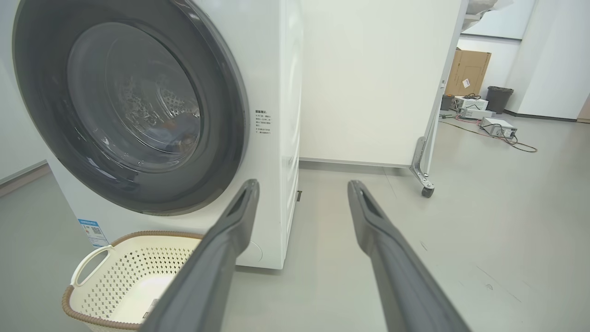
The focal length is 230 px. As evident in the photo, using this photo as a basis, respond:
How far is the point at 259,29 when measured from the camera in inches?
13.33

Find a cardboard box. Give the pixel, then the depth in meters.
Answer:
(466,67), 2.343 meters

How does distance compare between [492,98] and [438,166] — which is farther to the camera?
[492,98]

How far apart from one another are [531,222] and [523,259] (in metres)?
0.265

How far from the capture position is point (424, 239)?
770 mm

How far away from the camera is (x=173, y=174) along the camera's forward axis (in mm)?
464

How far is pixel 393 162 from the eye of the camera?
110.4 cm

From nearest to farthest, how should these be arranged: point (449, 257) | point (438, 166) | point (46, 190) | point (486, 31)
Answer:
point (449, 257) < point (46, 190) < point (438, 166) < point (486, 31)

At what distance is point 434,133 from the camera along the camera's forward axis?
3.394 feet

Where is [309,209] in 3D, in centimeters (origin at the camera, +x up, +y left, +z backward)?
(-17.2, -6.5, -89.6)

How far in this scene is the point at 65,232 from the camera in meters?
0.736

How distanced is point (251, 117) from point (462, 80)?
287.7 centimetres

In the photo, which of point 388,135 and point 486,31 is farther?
point 486,31

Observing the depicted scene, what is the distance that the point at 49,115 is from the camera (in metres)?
0.387

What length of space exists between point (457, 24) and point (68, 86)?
1145 millimetres

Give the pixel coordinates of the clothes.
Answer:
(175,133)

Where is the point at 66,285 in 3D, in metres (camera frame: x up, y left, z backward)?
(-0.319, 0.602, -0.571)

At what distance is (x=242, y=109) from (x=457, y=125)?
7.203 ft

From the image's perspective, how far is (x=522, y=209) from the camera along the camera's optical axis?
92.2cm
